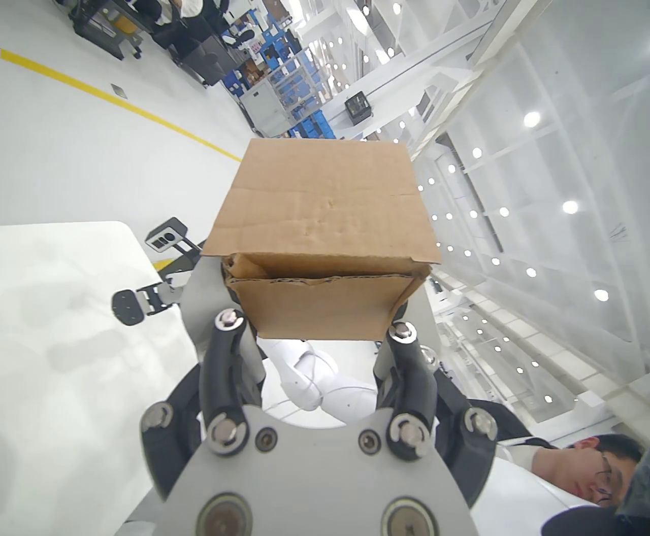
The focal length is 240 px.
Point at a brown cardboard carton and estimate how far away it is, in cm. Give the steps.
Location: (323, 237)
Edge pixels: (208, 236), (435, 242)
Size in pixels = √((435 − 208)² + (242 − 236)²) = 227 px
Physical size ≈ 8.0 cm
Depth = focal length × physical size ÷ size in pixels = 240 × 8.0 ÷ 227 = 8.5 cm
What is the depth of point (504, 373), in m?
7.426
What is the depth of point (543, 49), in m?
4.678
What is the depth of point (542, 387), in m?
6.877
